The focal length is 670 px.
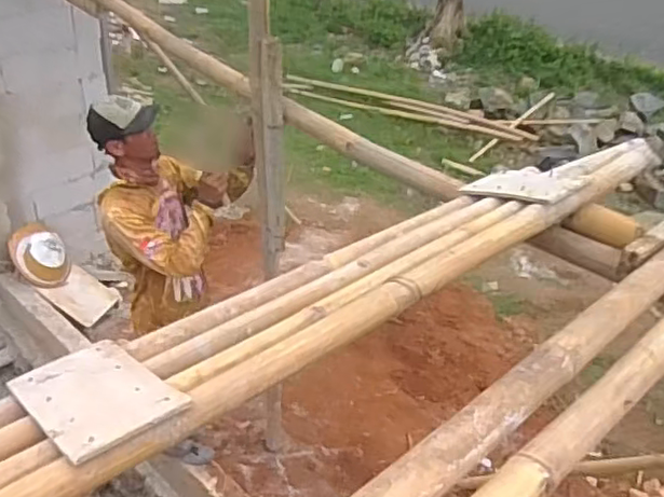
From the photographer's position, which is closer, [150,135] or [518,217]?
[518,217]

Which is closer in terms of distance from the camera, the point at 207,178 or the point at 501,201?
the point at 501,201

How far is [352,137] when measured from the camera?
6.720ft

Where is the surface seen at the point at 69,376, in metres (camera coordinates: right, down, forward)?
(-0.401, 0.196, 0.993)

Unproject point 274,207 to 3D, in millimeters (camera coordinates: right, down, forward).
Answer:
(-205, -145, 2392)

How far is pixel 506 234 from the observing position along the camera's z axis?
1.365m

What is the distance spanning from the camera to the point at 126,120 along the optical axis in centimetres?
221.7

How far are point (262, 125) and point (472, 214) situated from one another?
3.280 ft

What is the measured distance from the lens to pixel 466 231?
1.398 metres

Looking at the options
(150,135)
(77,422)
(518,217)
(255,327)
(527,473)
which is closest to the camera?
(527,473)

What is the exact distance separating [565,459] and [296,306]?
0.523 m

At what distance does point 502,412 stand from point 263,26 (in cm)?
156.6

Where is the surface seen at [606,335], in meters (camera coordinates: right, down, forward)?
(0.416, 0.134, 1.042)

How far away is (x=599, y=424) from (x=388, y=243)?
23.50 inches

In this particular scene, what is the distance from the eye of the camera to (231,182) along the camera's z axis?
7.971 feet

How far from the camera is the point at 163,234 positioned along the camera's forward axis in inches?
90.16

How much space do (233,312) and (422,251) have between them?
391mm

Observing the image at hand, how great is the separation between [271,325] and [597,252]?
2.848 ft

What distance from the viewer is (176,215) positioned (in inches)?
99.53

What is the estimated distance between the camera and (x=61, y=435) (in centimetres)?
85.7

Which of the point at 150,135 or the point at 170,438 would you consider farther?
the point at 150,135

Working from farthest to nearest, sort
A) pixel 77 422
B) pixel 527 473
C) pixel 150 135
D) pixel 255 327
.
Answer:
pixel 150 135 → pixel 255 327 → pixel 77 422 → pixel 527 473

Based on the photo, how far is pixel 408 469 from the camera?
75.3cm
